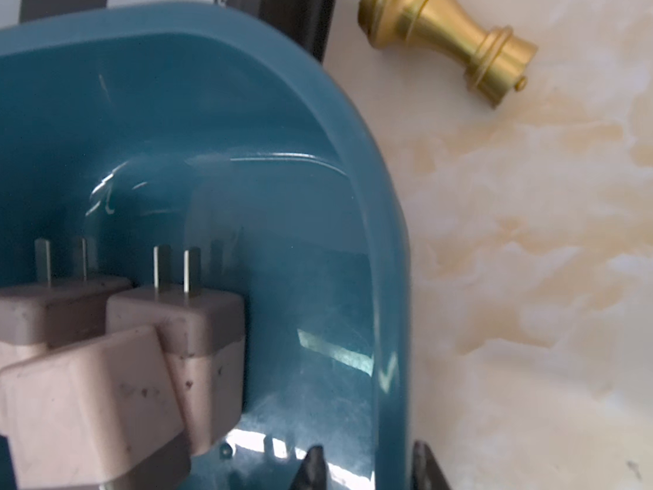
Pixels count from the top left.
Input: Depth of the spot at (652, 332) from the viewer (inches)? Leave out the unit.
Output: 3.9
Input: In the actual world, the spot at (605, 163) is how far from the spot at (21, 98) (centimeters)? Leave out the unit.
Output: 16.2
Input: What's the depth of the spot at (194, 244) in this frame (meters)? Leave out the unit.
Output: 0.149
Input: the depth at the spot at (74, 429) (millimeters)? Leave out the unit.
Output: 105
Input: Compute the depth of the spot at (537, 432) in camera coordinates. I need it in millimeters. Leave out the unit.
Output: 113
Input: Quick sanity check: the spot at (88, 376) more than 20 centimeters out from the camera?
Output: No.
